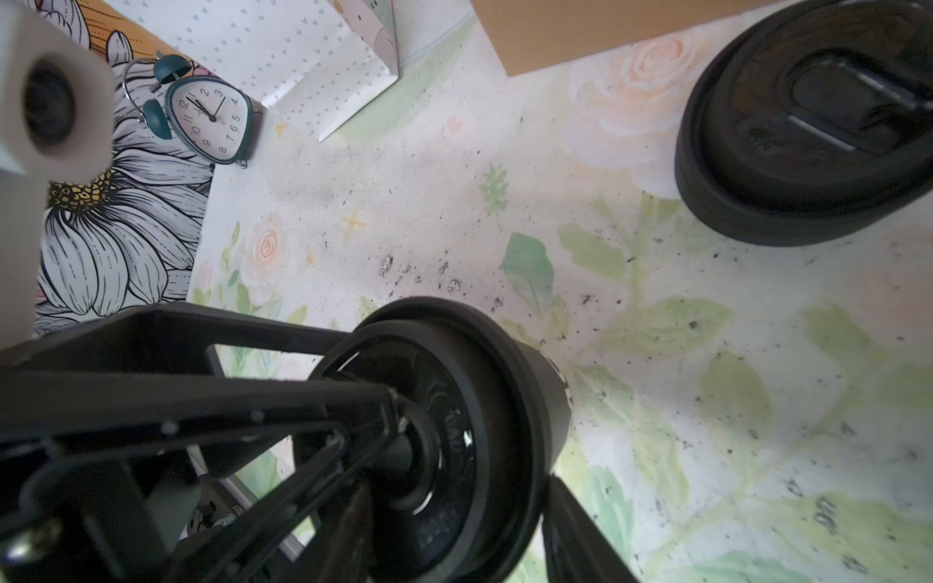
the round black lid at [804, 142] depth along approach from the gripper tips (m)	0.072
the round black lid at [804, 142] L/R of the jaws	right
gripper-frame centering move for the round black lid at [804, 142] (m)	right 0.128, up 0.084
